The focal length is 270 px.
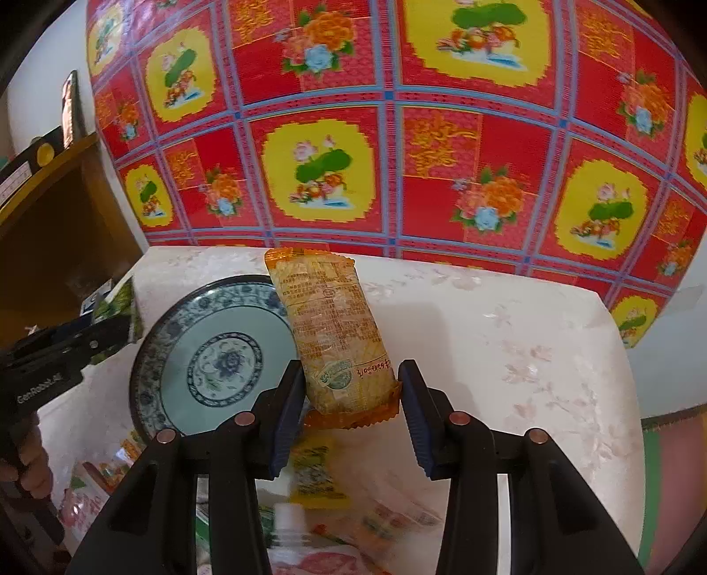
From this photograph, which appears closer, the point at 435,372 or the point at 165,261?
the point at 435,372

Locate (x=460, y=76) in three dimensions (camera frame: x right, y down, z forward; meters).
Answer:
(0.080, -0.167, 0.144)

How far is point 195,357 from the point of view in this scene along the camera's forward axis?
193 millimetres

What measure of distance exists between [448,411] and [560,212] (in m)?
0.23

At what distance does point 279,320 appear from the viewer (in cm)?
21.5

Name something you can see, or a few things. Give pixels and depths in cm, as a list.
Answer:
- orange cracker packet [336, 327]: 12.2 cm
- blue-patterned plate [177, 336]: 20.7 cm

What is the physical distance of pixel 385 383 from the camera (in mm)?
108

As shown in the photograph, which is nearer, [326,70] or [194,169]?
[326,70]

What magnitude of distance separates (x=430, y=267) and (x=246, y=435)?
0.719 feet

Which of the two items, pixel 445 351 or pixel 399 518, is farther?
pixel 445 351

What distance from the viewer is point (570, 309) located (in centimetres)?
19.2

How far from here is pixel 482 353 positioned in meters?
0.18

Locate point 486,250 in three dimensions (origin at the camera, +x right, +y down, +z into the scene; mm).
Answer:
(134, -47, 251)

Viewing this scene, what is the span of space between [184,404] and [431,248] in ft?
0.87

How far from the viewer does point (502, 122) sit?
16.0 centimetres

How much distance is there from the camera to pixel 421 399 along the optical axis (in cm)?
8.7

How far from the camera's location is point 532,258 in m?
0.24
